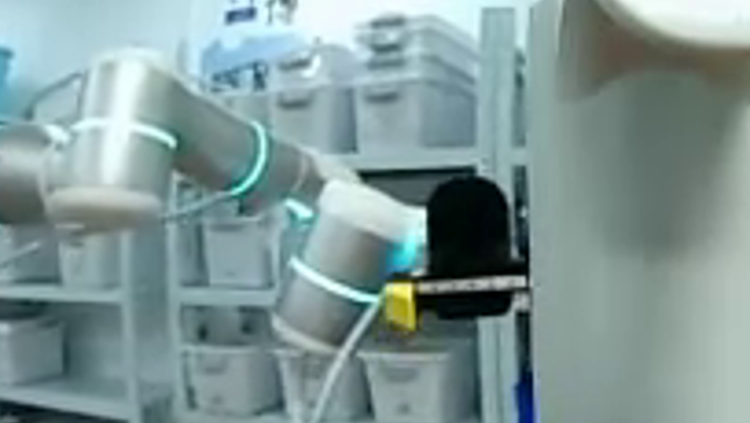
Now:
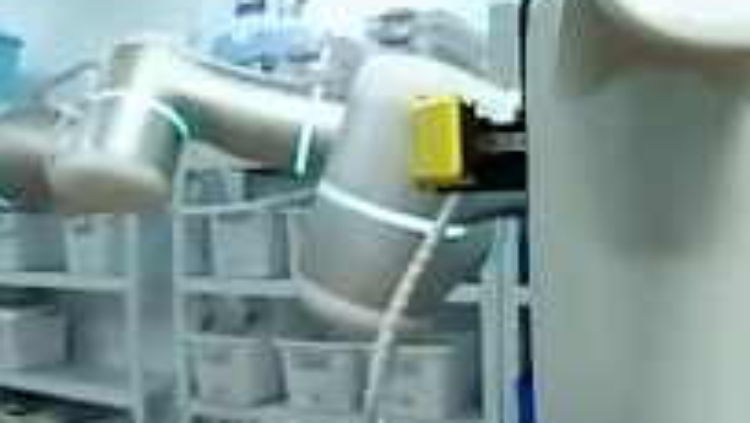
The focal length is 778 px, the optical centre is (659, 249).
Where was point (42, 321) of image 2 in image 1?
[37, 334]
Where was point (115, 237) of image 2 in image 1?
[109, 248]
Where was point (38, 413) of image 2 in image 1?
out of view
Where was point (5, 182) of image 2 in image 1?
out of view
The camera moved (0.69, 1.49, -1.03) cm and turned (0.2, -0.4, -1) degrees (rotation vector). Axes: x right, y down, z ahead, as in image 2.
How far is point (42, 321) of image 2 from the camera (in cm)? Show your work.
Match in image 1: (37, 334)
Lens distortion: too large to triangulate
Estimated depth ≈ 254.4 cm
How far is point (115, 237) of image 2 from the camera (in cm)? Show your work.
Match in image 1: (109, 248)
Lens distortion: too large to triangulate
Estimated depth ≈ 231.4 cm
